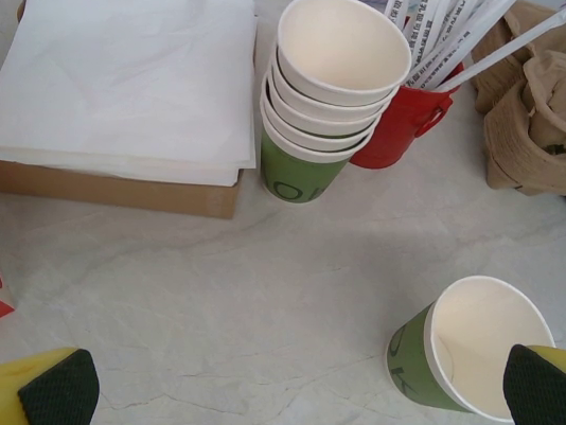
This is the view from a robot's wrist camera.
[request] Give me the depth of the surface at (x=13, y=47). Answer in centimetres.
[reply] 34.7 centimetres
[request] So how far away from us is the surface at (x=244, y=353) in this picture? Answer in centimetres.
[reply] 33.1 centimetres
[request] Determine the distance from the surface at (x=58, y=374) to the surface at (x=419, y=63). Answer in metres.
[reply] 0.381 metres
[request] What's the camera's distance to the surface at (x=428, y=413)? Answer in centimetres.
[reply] 33.3 centimetres
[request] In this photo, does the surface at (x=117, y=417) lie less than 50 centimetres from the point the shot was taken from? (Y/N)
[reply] Y
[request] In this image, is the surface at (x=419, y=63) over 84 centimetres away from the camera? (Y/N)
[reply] N
